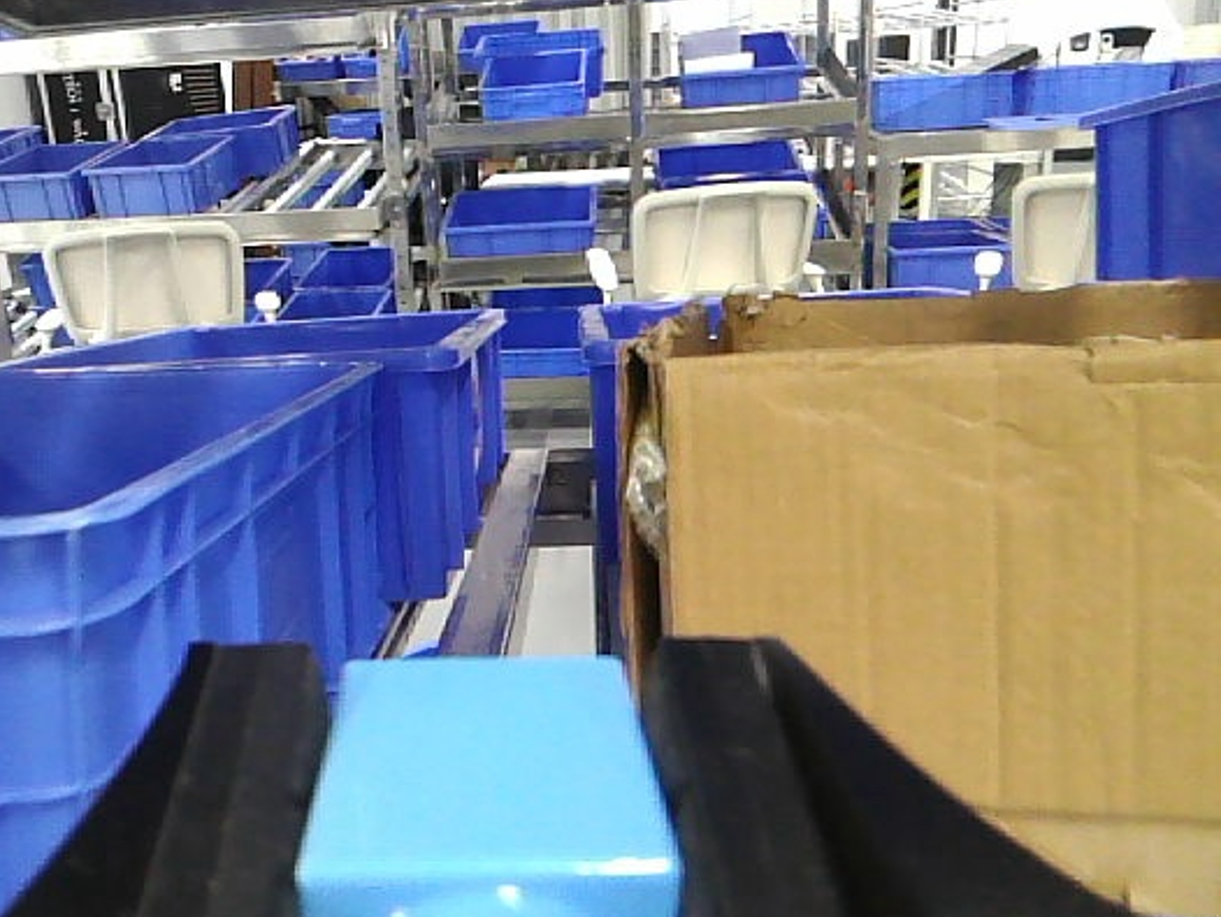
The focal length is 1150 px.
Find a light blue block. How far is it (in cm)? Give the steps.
Pixel: (490, 822)
Edge pixels: (307, 832), (669, 832)
Size in pixels = 669 - 307 = 362 px
Real size ≈ 2.7 cm
Depth = focal length × real size / size in pixels = 1150 × 2.7 / 362 = 8.6 cm
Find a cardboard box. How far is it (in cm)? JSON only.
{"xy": [943, 567], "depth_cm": 38.4}
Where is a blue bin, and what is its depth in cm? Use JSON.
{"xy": [38, 567], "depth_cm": 30.8}
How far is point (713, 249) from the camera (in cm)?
247.0
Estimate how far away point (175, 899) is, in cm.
7.7
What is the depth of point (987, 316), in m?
0.64
